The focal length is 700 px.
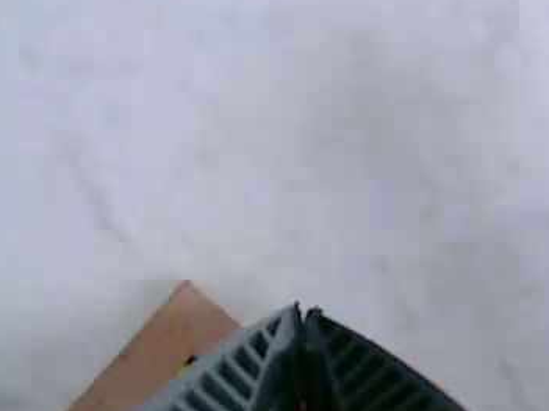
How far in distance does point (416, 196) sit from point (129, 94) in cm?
6.4

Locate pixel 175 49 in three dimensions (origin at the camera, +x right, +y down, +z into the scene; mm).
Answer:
(-21, -33, 152)

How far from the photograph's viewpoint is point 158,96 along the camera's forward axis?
0.15m

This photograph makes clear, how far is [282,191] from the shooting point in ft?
0.48

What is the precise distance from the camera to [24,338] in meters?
0.14

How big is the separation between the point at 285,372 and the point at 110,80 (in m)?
0.07

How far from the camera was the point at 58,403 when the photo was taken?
139 millimetres

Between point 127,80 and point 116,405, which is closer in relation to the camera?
point 116,405

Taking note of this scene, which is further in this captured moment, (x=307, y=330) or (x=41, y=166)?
(x=41, y=166)

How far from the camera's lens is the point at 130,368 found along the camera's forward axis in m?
0.13

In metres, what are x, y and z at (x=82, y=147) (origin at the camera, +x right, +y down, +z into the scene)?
(-0.039, -0.012, 0.148)

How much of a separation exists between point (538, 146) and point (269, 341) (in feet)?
0.25

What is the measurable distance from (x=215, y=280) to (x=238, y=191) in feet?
0.06

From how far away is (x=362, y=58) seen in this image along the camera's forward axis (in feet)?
0.50

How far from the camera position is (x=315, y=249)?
0.14 m

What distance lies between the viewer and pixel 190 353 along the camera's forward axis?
13.3cm

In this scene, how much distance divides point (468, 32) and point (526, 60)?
0.01 meters

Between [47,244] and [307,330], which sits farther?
[47,244]

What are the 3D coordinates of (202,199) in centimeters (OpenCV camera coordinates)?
(-1.5, -0.1, 14.7)

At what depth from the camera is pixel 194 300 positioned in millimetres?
135
